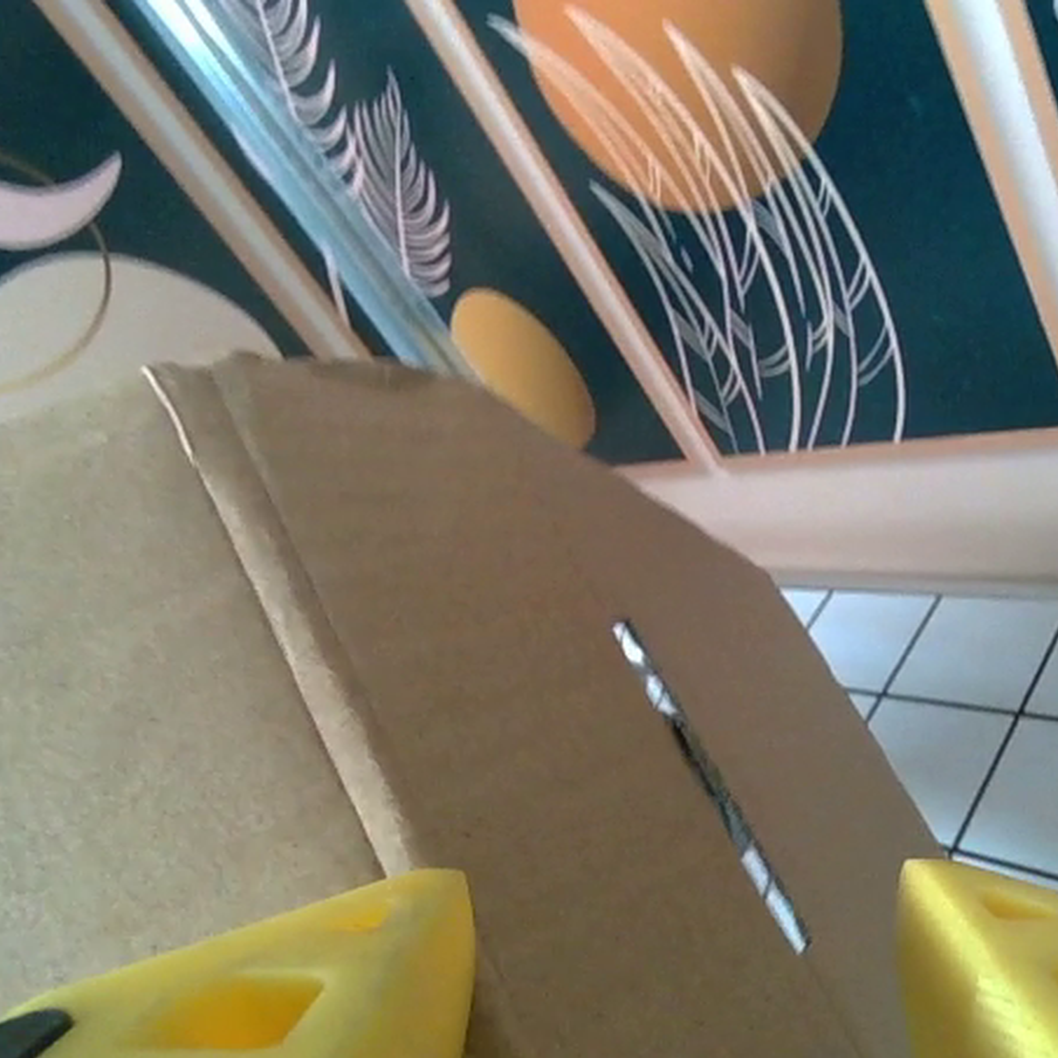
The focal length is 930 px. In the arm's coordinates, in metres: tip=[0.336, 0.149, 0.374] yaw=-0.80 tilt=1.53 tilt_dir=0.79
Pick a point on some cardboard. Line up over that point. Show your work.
Cardboard: pixel (382, 656)
Going straight down, the gripper lands: below the picture
Error right in the picture: about -0.028 m
Error up in the picture: about 0.031 m
Picture right, in the arm's axes = (cos(yaw), sin(yaw)) = (cos(-0.80), sin(-0.80)) = (0.697, -0.717)
Picture up, in the arm's axes = (-sin(yaw), cos(yaw)) = (0.717, 0.697)
Move = error right * picture right + error up * picture up = -0.028 * (0.697, -0.717) + 0.031 * (0.717, 0.697) = (0.003, 0.042) m
Target = tip + move = (0.336, 0.149) + (0.003, 0.042) = (0.339, 0.191) m
Length of the move = sqrt(0.003^2 + 0.042^2) = 0.042 m
Already lined up (within 0.02 m)? 0.042 >= 0.02, so no
